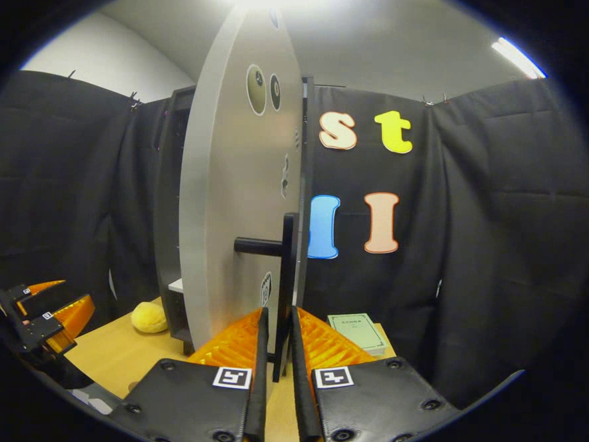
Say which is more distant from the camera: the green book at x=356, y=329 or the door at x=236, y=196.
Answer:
the green book
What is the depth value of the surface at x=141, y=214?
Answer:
approx. 0.798 m
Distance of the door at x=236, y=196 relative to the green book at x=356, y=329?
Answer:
approx. 0.655 m
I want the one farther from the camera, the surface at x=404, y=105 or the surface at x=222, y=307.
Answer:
the surface at x=404, y=105
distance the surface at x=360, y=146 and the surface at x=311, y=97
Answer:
approx. 0.526 m
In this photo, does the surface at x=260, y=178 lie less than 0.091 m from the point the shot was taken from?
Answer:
no
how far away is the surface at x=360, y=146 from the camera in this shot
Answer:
approx. 0.820 m
